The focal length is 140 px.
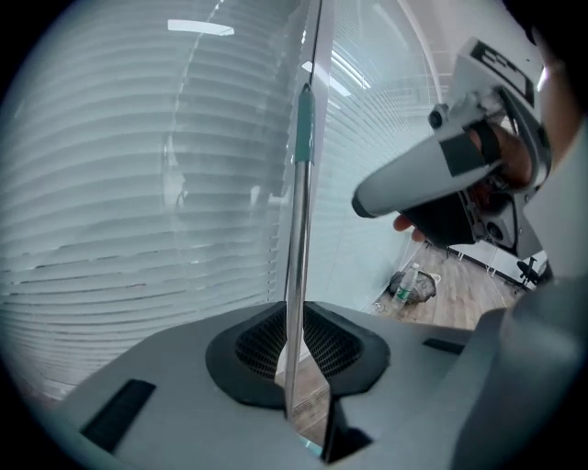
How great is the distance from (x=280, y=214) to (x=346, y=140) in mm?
209

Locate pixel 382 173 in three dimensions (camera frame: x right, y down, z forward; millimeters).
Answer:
(54, -37, 74)

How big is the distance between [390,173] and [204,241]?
0.736 ft

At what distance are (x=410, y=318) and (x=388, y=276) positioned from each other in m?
0.337

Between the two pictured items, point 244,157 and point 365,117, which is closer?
point 244,157

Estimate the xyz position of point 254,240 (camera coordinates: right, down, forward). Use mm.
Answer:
(-69, 10, 226)

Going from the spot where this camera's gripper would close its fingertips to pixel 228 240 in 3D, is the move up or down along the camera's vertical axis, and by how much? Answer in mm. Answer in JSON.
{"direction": "up", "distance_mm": 45}

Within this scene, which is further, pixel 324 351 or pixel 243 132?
pixel 243 132

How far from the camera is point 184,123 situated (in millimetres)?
114

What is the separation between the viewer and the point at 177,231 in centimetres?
15.5

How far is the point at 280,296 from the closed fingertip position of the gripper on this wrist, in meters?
0.207

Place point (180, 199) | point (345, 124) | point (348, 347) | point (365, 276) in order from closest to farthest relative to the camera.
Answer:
1. point (348, 347)
2. point (180, 199)
3. point (345, 124)
4. point (365, 276)

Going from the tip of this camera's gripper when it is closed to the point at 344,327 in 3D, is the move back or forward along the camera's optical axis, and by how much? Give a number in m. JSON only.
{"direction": "back", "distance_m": 0.043}

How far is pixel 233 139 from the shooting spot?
157 millimetres

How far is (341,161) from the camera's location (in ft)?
0.851

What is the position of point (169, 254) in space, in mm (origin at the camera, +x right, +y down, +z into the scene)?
(-177, 29, 155)

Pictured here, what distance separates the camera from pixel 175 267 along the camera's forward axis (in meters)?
0.164

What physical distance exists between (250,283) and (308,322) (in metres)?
0.183

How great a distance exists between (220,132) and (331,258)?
35.3 centimetres

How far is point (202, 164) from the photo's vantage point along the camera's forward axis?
0.484 feet

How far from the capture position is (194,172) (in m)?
0.145

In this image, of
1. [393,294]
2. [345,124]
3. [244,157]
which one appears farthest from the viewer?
[393,294]

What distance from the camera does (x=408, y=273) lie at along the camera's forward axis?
75.9cm

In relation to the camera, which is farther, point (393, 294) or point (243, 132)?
point (393, 294)

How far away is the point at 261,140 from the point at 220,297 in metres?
0.273

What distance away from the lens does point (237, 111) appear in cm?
14.3

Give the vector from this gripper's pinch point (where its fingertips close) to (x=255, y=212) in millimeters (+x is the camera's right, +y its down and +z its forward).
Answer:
(-69, -87, 100)
